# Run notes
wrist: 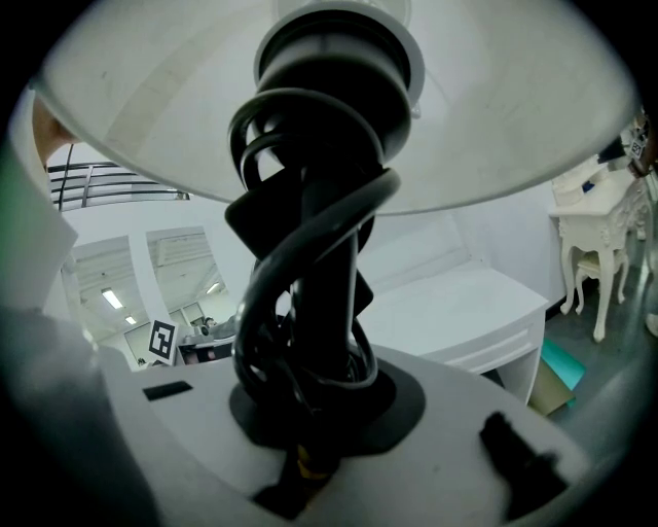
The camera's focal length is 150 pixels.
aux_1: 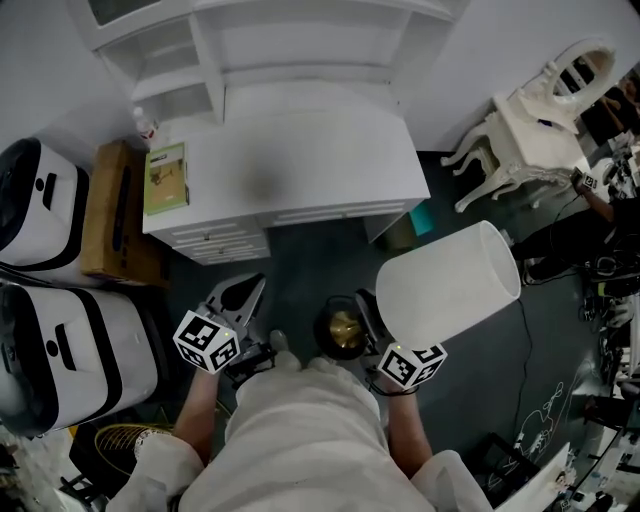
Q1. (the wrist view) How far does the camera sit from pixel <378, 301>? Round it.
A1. 36 inches.

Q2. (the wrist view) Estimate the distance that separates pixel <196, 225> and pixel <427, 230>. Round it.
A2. 111 inches.

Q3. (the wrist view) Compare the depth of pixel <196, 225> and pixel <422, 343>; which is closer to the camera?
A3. Pixel <422, 343>.

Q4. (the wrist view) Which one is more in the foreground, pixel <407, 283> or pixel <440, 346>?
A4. Pixel <440, 346>.

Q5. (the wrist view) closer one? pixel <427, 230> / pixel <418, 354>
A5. Pixel <418, 354>.

